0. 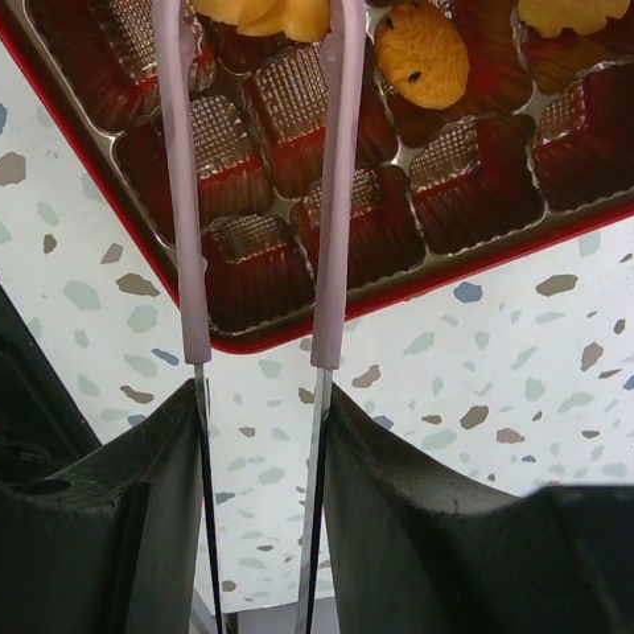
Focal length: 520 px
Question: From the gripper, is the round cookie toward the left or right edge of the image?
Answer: right

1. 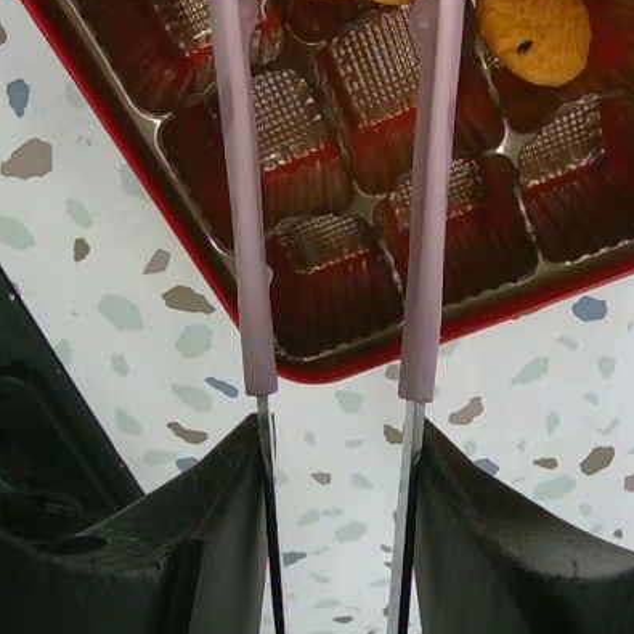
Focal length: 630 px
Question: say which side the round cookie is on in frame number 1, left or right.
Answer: right

